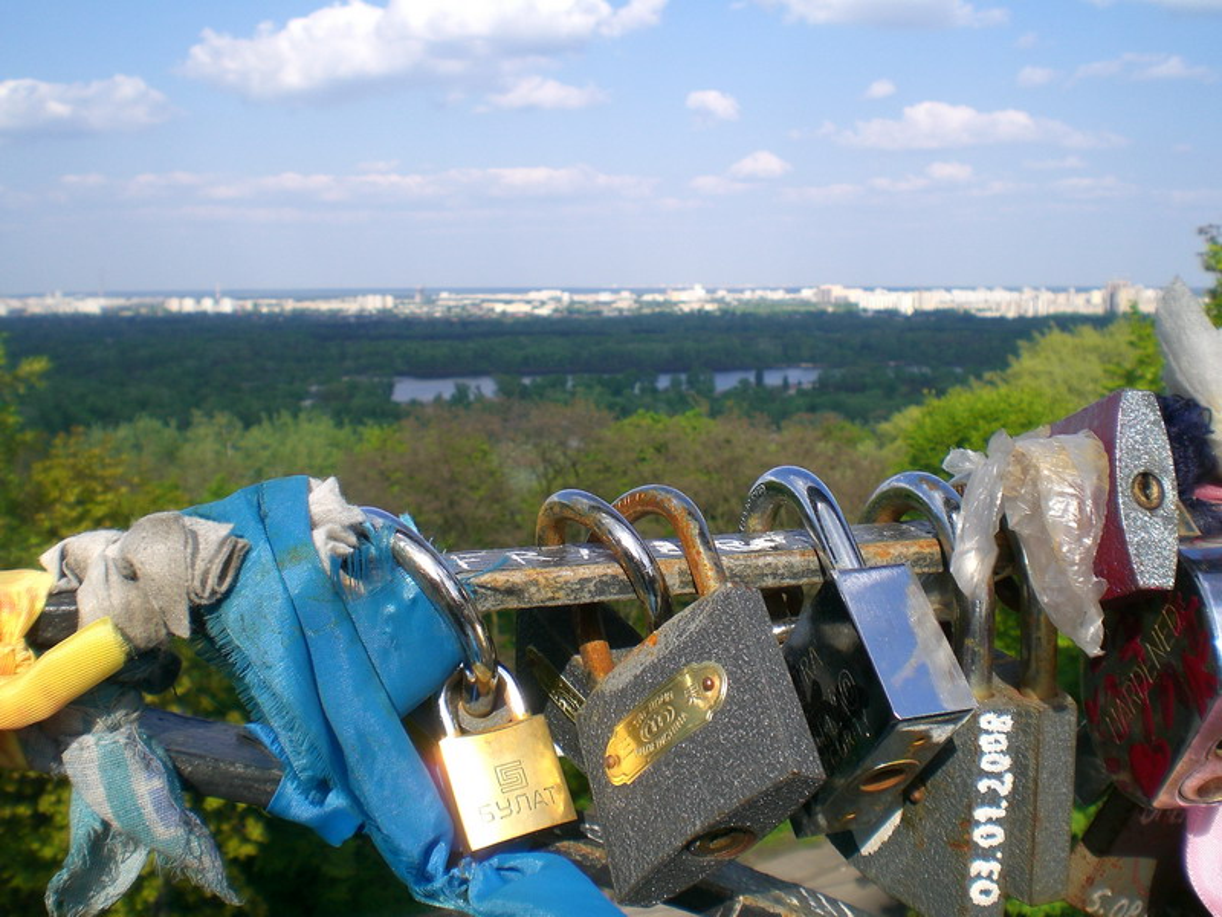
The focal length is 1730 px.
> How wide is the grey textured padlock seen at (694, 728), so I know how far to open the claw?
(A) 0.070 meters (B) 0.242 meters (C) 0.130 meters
(A) 0.070 meters
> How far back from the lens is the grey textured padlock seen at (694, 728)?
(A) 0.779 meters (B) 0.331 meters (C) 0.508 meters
(C) 0.508 meters
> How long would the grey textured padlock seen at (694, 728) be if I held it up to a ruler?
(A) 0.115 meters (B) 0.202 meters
(A) 0.115 meters
